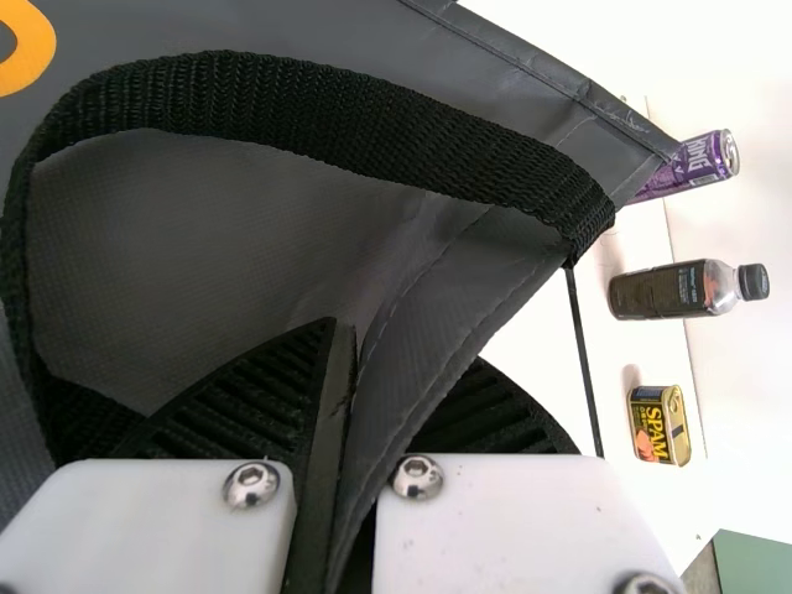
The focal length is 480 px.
Should the purple-printed container located at (x=708, y=157) go left or right if it is to be horizontally centred in this photo? Answer: Left
Horizontal direction for moving the purple-printed container located at (x=708, y=157) to the bag located at (x=350, y=203)? (left/right) Answer: Left
Relative to the bag located at (x=350, y=203), is the tin located at (x=658, y=420) on the left or the right in the image? Answer: Right
Is the tin located at (x=658, y=420) more than 20 cm wide from edge to edge? (yes/no) Answer: No
On screen, must the tin located at (x=658, y=420) move down or up to reach the bag located at (x=350, y=203)? Answer: Up
To bring the purple-printed container located at (x=708, y=157) over to the tin located at (x=658, y=420), does the robot need to move it down or up in the image? Answer: Down
In this wrist-camera image, is the purple-printed container located at (x=708, y=157) farther from the camera than the bag located at (x=350, y=203) or closer to it? Answer: Farther
